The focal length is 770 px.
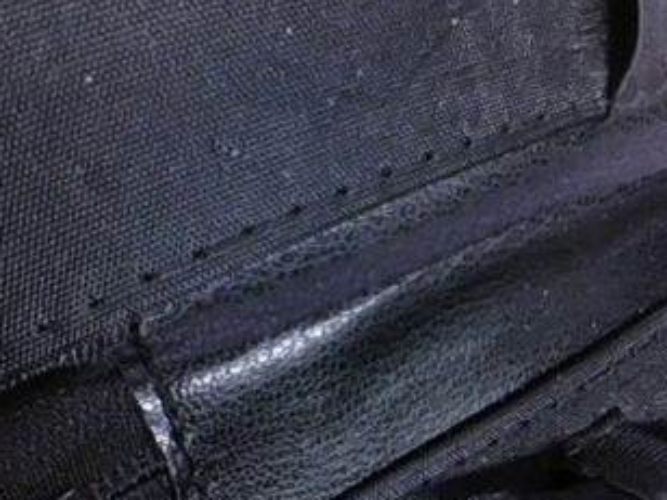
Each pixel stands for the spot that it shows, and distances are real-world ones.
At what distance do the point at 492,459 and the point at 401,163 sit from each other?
1.58 inches

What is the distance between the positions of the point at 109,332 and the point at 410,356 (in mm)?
35

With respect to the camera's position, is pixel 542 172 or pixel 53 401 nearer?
pixel 53 401

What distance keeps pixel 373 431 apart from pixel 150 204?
3.7 cm

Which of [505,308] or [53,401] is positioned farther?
[505,308]

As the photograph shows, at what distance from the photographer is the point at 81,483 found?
2.77 inches

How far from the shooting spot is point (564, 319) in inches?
3.88

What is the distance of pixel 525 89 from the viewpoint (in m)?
0.088

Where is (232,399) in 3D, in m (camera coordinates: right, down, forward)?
(-0.011, 0.015, 0.078)

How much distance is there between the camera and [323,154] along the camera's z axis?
0.258ft

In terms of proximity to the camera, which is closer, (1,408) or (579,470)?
(1,408)

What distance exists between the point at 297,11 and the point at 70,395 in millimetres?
43

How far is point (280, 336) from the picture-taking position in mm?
80

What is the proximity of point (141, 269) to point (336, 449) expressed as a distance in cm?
3.0

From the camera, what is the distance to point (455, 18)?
0.080m

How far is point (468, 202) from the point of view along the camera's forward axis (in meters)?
0.090

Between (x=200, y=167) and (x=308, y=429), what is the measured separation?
3.1 centimetres

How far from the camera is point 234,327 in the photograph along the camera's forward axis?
78mm

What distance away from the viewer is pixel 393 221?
0.086 metres

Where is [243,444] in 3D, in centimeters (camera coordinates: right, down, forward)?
(-1.0, 2.0, 7.9)

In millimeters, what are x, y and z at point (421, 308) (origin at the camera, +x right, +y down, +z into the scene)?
(10, 7, 88)
